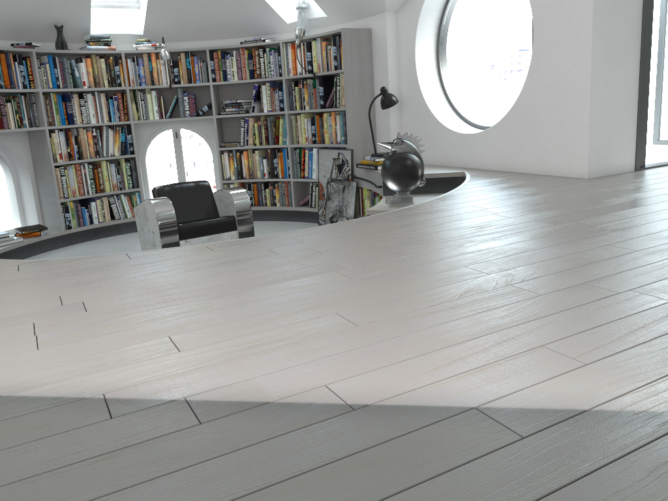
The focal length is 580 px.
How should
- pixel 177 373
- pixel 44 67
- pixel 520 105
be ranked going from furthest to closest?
1. pixel 44 67
2. pixel 520 105
3. pixel 177 373

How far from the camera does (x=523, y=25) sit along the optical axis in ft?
103

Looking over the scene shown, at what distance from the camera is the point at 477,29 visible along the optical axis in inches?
1253

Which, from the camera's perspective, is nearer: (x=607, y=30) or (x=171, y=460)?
(x=171, y=460)

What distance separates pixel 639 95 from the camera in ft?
13.7

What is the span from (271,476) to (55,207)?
5.98 metres

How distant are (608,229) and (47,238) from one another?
548 cm

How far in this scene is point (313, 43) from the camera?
6169mm

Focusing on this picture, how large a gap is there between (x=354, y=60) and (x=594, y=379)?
16.6 feet

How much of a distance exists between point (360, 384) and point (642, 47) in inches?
154

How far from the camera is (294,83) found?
21.4ft

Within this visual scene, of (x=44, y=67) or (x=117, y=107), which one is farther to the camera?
(x=117, y=107)

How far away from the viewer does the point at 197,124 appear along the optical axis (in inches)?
281

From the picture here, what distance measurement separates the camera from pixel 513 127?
4606 millimetres

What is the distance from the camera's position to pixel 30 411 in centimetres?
126

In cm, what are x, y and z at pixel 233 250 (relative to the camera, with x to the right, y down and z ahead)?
(-45, 8, 262)

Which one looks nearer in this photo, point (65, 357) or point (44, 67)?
point (65, 357)

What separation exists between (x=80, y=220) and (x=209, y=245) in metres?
4.26

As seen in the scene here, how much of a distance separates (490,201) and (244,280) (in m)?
1.83

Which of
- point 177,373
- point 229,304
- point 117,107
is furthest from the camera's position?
point 117,107

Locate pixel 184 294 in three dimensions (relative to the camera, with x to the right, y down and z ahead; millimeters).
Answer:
(-524, 215, 2024)

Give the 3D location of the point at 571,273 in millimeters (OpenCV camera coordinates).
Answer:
(815, 137, 1987)

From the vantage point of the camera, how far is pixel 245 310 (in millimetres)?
1823
